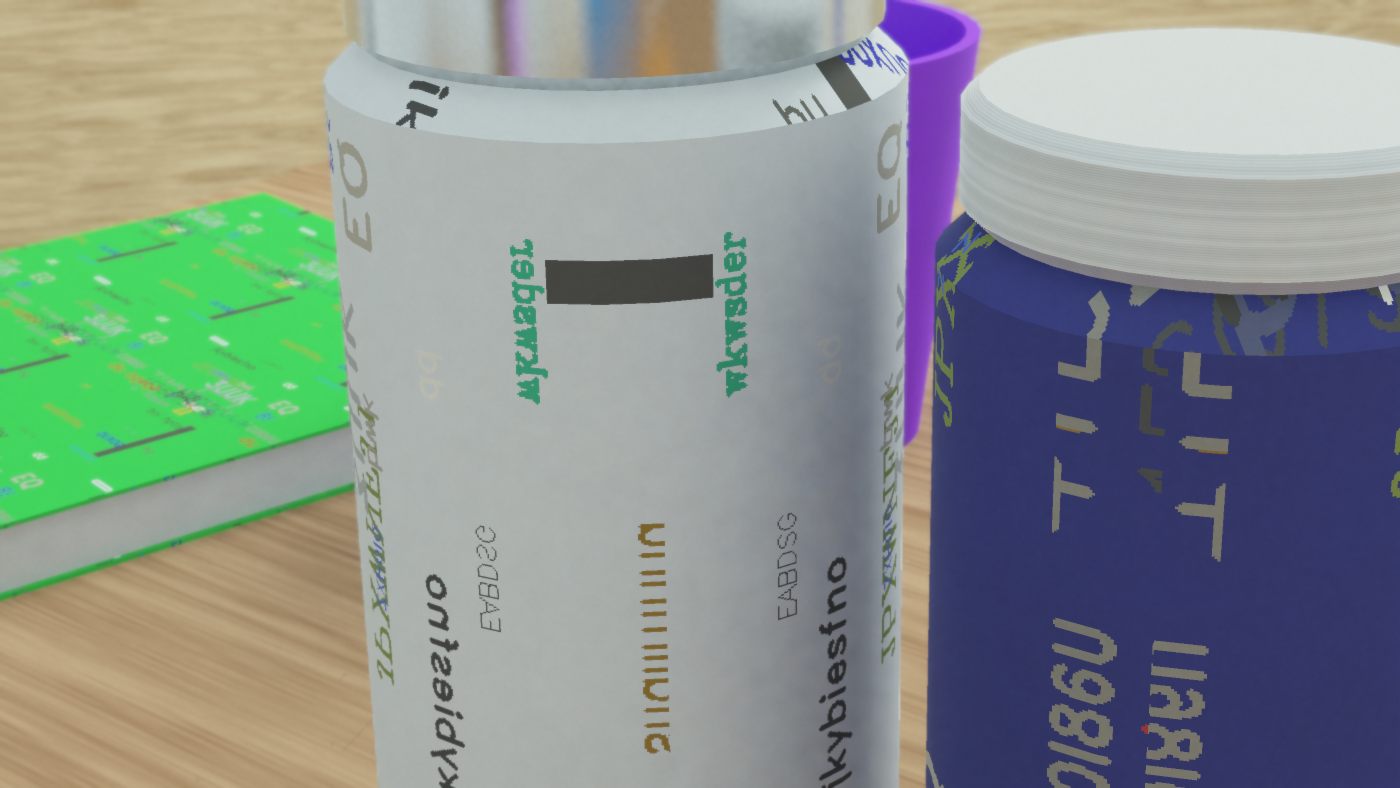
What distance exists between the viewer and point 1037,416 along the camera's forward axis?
0.26 metres

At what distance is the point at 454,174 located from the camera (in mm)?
289

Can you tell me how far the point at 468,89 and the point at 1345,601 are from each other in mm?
118

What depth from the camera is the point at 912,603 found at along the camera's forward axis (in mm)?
455

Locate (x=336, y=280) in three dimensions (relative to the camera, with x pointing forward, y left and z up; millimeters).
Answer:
(590, 89, 28)

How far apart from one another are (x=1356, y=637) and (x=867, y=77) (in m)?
0.09

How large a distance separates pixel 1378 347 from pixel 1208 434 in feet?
0.06

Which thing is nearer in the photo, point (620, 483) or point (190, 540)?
point (620, 483)

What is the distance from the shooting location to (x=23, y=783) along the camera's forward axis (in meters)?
0.40

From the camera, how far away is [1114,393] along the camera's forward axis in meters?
0.25

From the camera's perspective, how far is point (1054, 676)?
269 millimetres

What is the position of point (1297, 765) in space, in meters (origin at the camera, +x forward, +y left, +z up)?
(0.265, -0.066, -0.041)

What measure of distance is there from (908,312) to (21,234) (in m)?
2.96

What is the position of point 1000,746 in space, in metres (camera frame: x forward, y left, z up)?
(0.279, -0.035, -0.041)

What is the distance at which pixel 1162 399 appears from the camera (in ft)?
0.82

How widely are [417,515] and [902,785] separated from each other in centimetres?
11.7

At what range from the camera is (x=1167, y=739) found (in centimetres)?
26.5

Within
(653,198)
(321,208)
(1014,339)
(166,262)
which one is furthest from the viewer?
(321,208)

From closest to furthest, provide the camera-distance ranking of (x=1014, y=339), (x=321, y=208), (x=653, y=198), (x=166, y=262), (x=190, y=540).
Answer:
(x=1014, y=339)
(x=653, y=198)
(x=190, y=540)
(x=166, y=262)
(x=321, y=208)

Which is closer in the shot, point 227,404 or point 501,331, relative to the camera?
point 501,331

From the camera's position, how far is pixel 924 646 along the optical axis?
1.438ft

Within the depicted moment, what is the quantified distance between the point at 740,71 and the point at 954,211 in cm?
40.4
